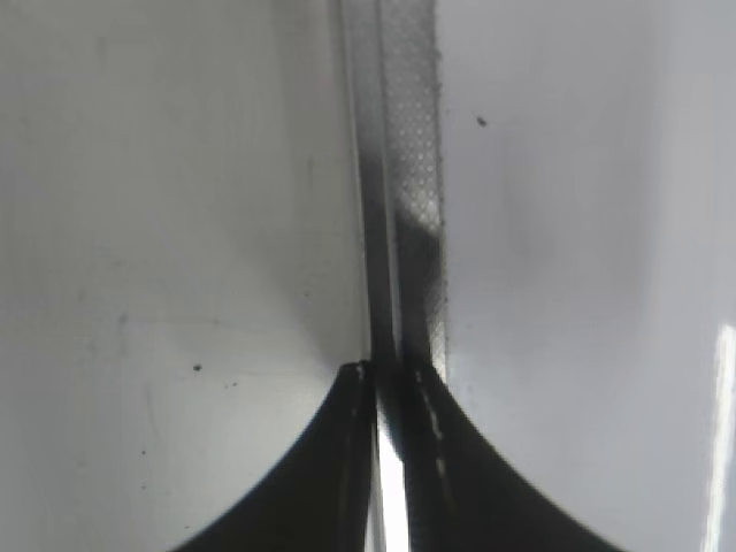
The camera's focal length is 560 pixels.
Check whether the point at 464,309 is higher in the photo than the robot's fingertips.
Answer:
yes
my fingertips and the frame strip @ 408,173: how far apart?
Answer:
~5.4 cm
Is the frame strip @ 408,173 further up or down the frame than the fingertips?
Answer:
up
